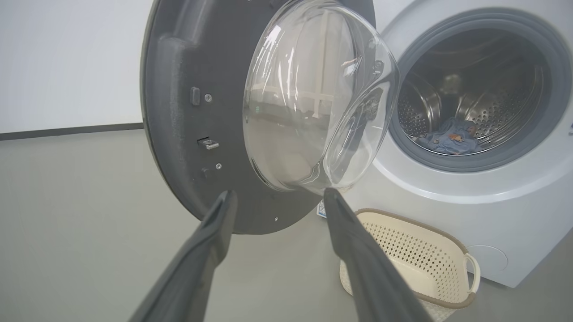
the spot at (132,92) depth value:
50.7 inches.
Distance (the spot at (290,119), the spot at (506,172)):
19.9 inches.
depth to the spot at (476,136):
22.6 inches.
the spot at (399,157) distance to camera:
21.4 inches.
the spot at (177,104) range from camera:
7.7 inches.
foreground pick, the spot at (290,119) vs the spot at (392,171):
The spot at (290,119).
the spot at (506,172) camera distance:
17.5 inches.
d(the spot at (476,136), the spot at (399,157)):
9.4 inches.
